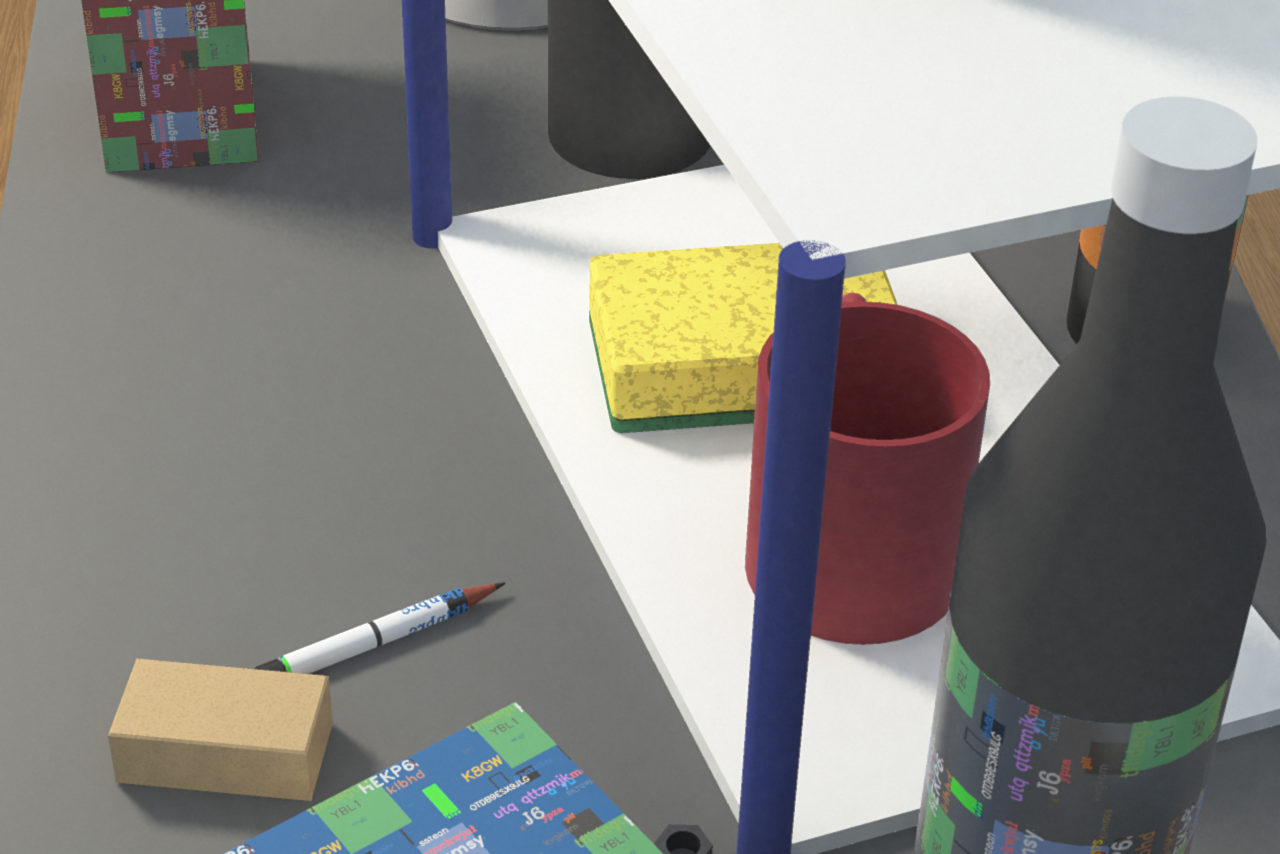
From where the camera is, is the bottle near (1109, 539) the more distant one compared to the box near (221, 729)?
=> no
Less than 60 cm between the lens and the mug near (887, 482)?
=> no
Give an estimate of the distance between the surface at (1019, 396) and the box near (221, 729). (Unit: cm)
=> 34.0
